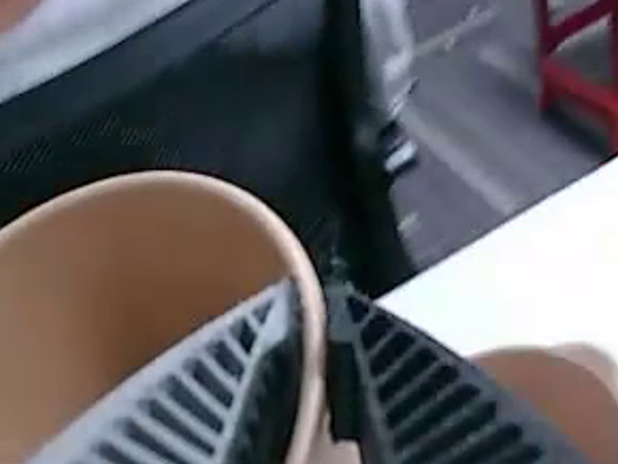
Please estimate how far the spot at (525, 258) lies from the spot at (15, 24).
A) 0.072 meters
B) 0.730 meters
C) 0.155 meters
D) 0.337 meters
D
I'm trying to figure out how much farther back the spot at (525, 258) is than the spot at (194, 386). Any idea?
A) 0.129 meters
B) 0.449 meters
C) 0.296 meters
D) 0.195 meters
B
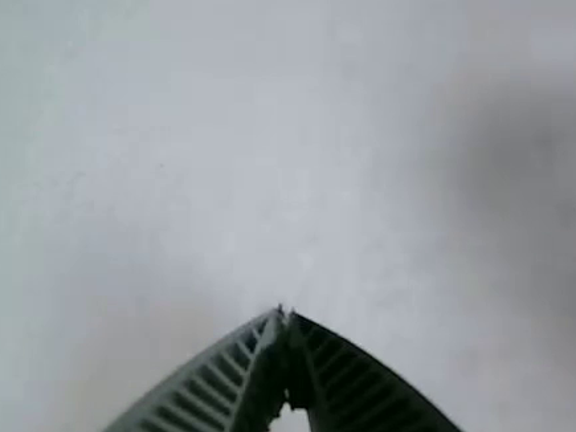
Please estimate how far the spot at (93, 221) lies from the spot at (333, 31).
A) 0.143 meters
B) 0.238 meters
A
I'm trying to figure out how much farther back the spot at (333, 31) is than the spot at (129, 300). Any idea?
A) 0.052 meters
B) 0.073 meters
A
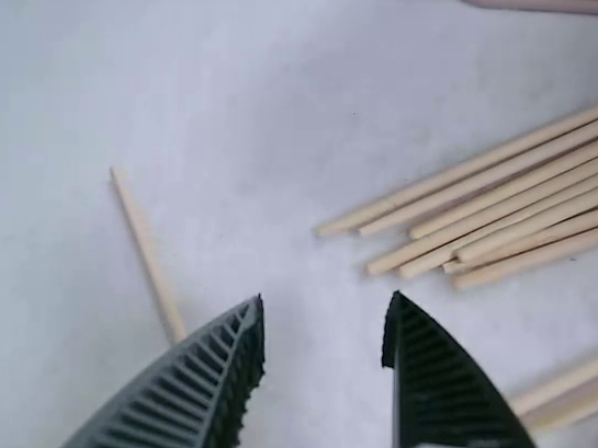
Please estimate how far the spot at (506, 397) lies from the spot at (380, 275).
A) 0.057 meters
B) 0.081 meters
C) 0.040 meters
A
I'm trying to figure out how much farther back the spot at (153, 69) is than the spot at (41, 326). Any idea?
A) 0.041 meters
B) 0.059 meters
A
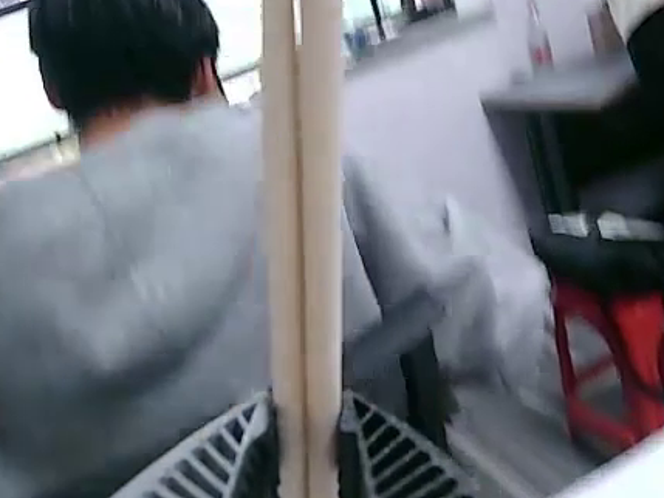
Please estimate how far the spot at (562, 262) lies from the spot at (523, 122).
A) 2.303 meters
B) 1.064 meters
B
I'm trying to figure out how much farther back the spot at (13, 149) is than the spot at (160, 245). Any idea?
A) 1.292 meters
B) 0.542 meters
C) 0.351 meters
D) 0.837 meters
A
